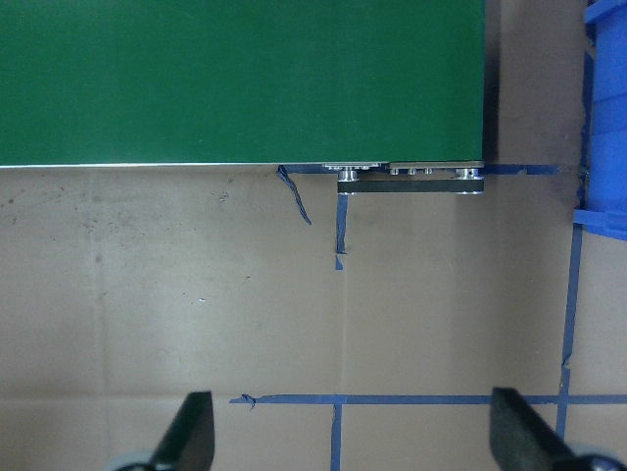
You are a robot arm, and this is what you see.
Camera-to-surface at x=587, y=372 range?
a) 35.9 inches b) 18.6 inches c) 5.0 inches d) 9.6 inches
b)
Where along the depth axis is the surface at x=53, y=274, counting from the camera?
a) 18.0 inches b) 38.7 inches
a)
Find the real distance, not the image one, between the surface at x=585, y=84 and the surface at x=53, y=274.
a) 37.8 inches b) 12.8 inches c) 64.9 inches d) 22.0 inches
d)
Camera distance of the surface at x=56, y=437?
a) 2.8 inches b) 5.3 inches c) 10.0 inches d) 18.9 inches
d)
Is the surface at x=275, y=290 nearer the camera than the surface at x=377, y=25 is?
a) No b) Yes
a)
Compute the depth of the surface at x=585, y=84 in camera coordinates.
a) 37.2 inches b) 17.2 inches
b)
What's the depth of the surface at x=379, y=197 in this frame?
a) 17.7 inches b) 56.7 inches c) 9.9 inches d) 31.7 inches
a)
